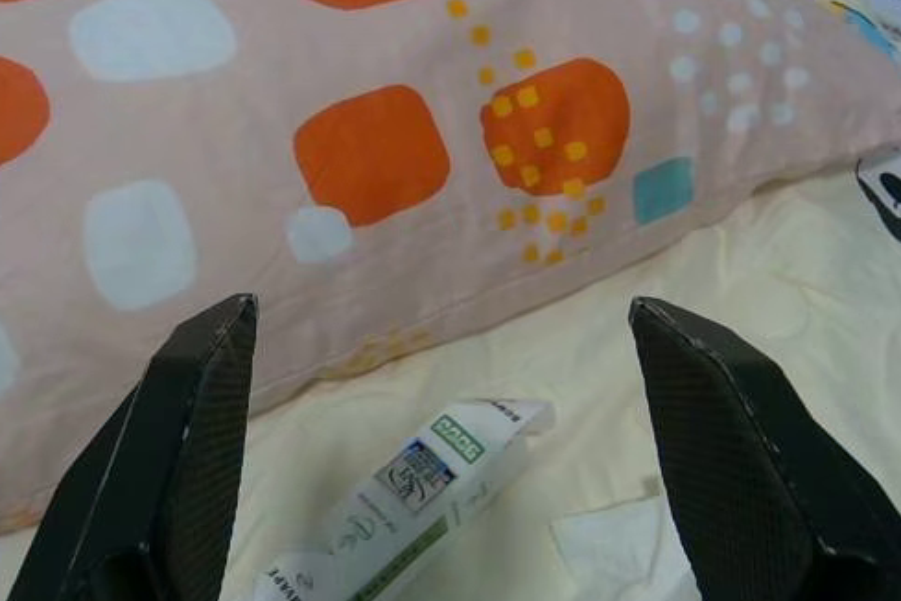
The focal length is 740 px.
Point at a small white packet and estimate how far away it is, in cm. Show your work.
Pixel: (386, 496)
Edges: (343, 500), (412, 576)
Span in pixels = sqrt((412 - 343)**2 + (576 - 500)**2) = 103 px
Physical span ~ 4.2 cm
Distance = focal length * physical span / span in pixels = 740 * 4.2 / 103 = 30.2 cm
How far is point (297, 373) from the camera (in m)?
0.298
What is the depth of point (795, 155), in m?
0.380
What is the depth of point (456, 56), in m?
0.310
